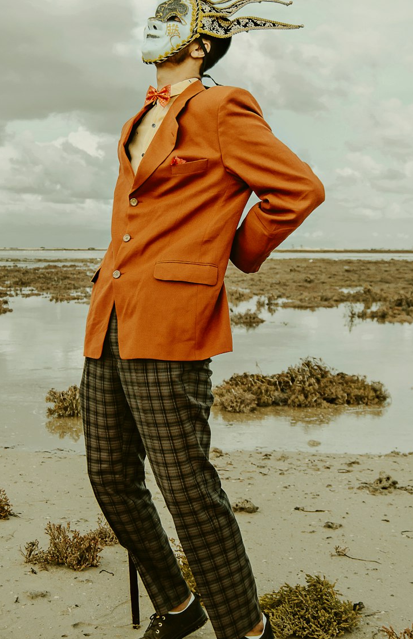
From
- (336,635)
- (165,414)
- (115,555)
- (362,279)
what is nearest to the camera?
(165,414)

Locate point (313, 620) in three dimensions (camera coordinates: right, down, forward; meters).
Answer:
(0.47, 1.34, 3.03)

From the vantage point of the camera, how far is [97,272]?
2.65 meters

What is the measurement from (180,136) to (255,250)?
513 millimetres

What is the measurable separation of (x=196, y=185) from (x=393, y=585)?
100 inches

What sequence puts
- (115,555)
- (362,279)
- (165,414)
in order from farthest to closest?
(362,279)
(115,555)
(165,414)

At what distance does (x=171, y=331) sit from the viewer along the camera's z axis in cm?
232

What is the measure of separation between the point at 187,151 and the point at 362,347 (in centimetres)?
1251

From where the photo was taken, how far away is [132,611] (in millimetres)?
3107

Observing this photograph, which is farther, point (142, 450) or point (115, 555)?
point (115, 555)

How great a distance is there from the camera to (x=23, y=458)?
619cm

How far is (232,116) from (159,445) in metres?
1.21

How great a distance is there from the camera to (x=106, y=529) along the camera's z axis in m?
4.24

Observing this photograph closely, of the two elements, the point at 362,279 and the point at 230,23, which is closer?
the point at 230,23

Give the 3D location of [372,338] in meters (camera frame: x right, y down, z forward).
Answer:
(4.00, 0.43, 16.06)

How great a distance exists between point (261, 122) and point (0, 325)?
55.0ft

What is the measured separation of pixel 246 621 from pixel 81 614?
44.0 inches

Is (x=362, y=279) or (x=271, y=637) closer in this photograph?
(x=271, y=637)

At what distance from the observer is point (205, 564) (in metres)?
2.46

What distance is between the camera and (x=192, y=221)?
2.38 meters

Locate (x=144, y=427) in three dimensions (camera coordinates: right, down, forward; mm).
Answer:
(-224, 392, 2395)

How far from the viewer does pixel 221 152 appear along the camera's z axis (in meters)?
2.38

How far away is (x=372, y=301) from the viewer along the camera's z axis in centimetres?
2604
